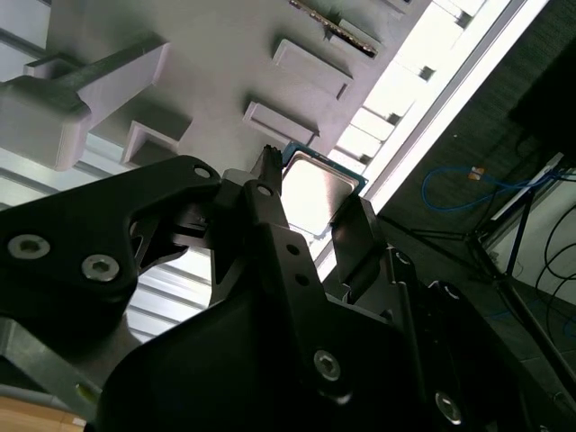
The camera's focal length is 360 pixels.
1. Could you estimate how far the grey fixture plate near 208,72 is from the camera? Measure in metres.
roughly 0.257 metres
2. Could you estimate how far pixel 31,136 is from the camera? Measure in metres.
roughly 0.137 metres
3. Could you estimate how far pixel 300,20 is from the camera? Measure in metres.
roughly 0.238 metres
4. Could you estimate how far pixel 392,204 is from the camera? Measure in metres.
roughly 1.334 metres
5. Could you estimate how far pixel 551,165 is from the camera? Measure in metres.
roughly 0.967 metres
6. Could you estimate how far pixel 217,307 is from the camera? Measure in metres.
roughly 0.076 metres
